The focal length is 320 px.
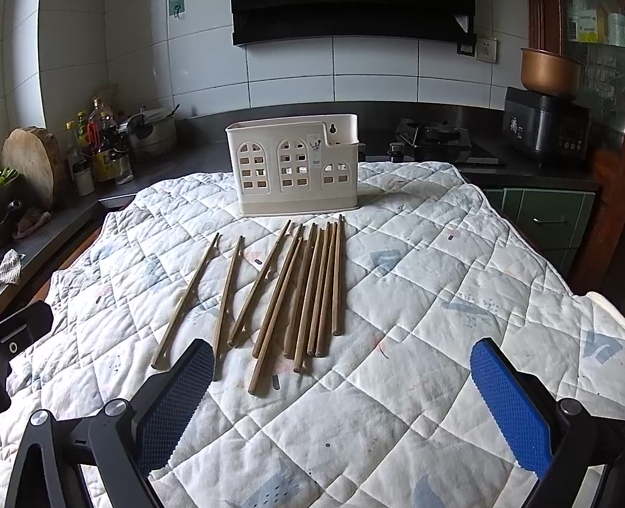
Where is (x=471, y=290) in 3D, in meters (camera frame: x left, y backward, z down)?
(-0.169, -0.304, 0.039)

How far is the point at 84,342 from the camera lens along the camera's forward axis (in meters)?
0.273

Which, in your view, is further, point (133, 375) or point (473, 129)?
point (473, 129)

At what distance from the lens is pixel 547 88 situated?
0.657 m

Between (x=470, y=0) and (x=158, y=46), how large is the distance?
1218 millimetres

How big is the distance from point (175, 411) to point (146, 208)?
0.601 metres

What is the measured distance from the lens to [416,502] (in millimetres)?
139

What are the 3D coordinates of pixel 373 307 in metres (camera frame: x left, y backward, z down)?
(-0.059, -0.299, 0.052)

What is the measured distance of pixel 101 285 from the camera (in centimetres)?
36.2

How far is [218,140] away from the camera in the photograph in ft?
3.806

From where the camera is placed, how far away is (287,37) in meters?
0.912

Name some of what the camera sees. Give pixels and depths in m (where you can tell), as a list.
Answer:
- wooden cabinet (591,8)
- black cooker (545,126): 0.681 m
- stove (433,139): 0.873 m
- chopsticks (290,290): 0.329 m
- holder (295,164): 0.442 m

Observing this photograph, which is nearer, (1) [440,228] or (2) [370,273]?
(2) [370,273]

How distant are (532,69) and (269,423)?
1.101m

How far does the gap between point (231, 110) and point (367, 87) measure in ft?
1.750

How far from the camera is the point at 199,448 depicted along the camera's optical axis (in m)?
0.182

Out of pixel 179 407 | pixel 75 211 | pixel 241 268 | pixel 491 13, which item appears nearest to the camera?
pixel 179 407

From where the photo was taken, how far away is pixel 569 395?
0.169 m
